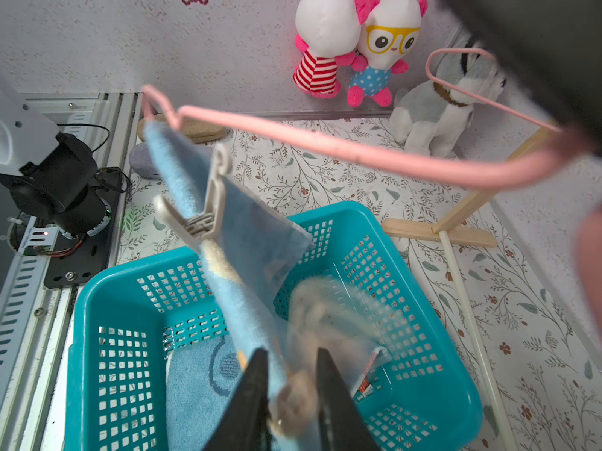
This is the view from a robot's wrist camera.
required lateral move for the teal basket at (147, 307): left
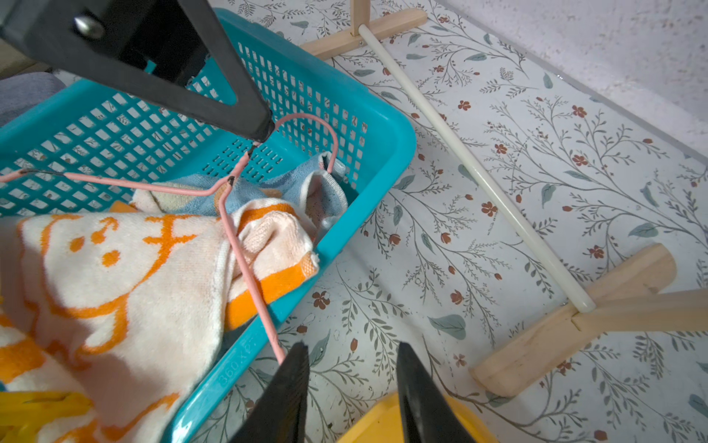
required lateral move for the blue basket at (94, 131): left
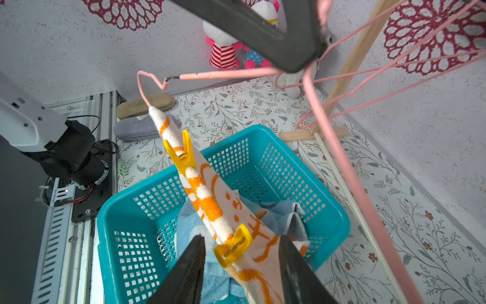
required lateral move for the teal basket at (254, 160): right
